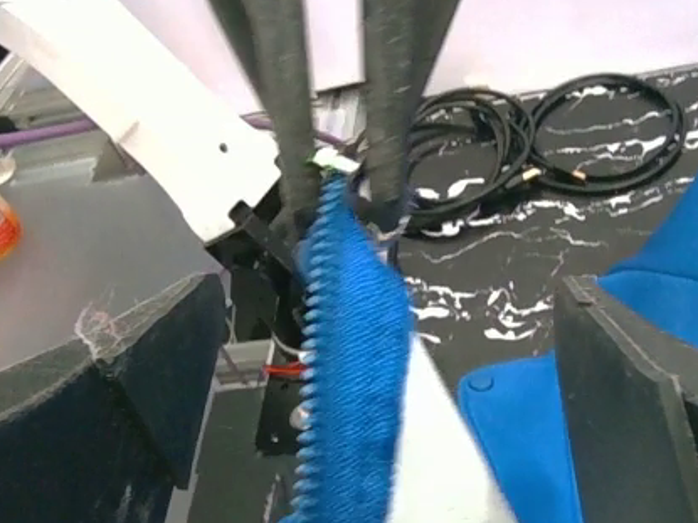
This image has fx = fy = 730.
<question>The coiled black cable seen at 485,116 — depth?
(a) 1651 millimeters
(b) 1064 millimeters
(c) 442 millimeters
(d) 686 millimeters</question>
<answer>(d)</answer>
